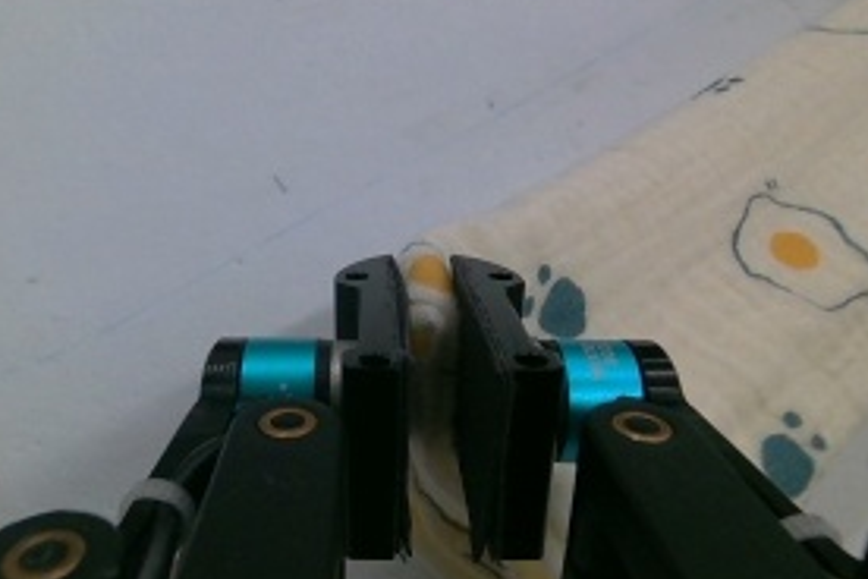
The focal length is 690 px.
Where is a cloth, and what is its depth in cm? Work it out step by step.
Location: (778, 237)
Edge pixels: (656, 126), (840, 441)
Apparent size = sqrt((840 - 656)^2 + (441 - 126)^2) = 365 px
Actual size ≈ 8.2 cm
Depth = focal length * actual size / apparent size = 690 * 8.2 / 365 = 15.5 cm
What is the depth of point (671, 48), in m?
0.211
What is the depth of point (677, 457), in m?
0.066
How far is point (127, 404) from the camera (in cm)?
13.5
